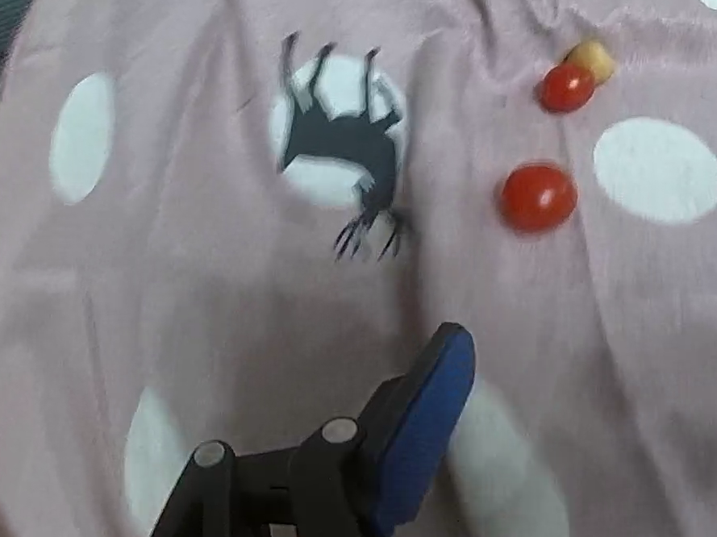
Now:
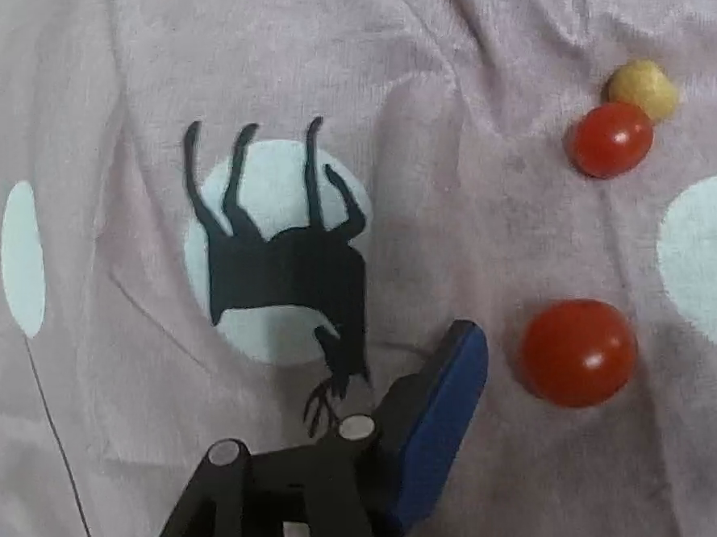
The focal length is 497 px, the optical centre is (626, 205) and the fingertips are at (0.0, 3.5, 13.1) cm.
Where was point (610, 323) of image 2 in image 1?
[558, 180]
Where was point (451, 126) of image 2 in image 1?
[464, 64]
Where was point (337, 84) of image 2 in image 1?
[391, 28]
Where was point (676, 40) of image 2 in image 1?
[616, 31]
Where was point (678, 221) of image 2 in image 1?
[609, 141]
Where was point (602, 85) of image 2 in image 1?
[563, 56]
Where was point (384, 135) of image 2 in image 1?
[419, 66]
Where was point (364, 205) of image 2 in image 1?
[401, 108]
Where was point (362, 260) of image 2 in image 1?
[394, 144]
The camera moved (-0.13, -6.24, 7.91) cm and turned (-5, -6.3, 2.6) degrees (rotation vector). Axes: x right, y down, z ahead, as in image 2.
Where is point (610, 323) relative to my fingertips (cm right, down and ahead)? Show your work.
In image 1: (558, 180)
Lens distortion: small
With the camera's turn undone = (558, 180) rotated by (5, 6.3, -2.6) degrees = (611, 138)
Shift in y = 138 - 323 = -185 px
Pixels from centre = 138 - 205 = -67 px
Depth = (focal length × move down - pixels from centre × move ahead) / shift = (497 × (-6.24) - (-67) × 7.91) / (-185) = (-3101.28 - (-529.97)) / (-185) = -2571.31 / (-185) = 13.9 cm
Right of the camera = (x - centre x) × depth / focal length = (610 - 626) × 13.9 / 497 = -0.4 cm
Down from the camera = (y - centre y) × depth / focal length = (323 - 205) × 13.9 / 497 = 3.3 cm
From the fingertips = (right, down, depth) - fingertips = (-0.4, 3.3, 13.9) - (0.0, 3.5, 13.1) = (-0.4, -0.2, 0.8) cm
Between the fingers? maybe
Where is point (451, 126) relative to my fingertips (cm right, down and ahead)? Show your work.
In image 1: (464, 64)
Lens distortion: too large to triangulate
Estimated depth ≈ 15.2 cm
Right of the camera ≈ -5.6 cm
Down from the camera ≈ -2.5 cm
From the fingertips = (right, down, depth) - fingertips = (-5.6, -2.5, 15.2) - (0.0, 3.5, 13.1) = (-5.6, -6.0, 2.1) cm
Between the fingers? no
